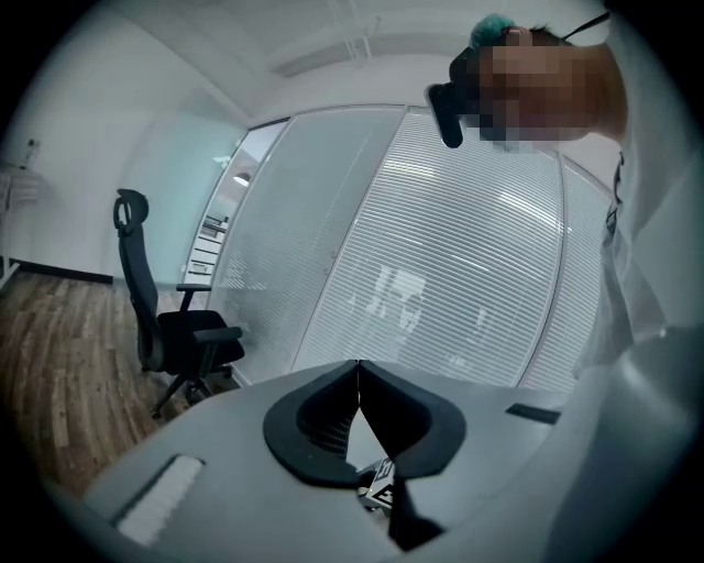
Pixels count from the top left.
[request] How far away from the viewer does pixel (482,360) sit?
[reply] Approximately 0.600 m.
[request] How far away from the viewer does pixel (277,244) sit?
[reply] Approximately 1.055 m.
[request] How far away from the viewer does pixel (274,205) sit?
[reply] Approximately 1.118 m.
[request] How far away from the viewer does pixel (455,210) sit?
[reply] Approximately 0.712 m.
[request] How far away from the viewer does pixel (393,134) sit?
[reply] Approximately 0.867 m.
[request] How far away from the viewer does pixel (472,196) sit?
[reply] Approximately 0.688 m.
